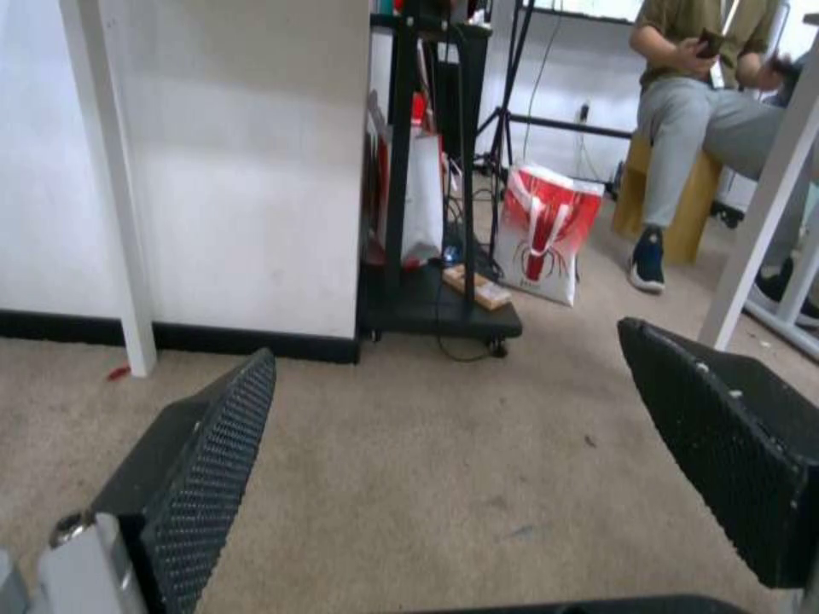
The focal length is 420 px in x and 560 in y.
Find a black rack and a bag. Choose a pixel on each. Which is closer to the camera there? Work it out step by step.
Black rack: pixel (399, 301), depth ≈ 104.6 cm
Bag: pixel (550, 207), depth ≈ 127.9 cm
Comparison: 104.6 < 127.9
Closer: black rack
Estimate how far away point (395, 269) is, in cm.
100.7
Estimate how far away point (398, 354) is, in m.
1.006
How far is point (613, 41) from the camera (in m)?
2.641
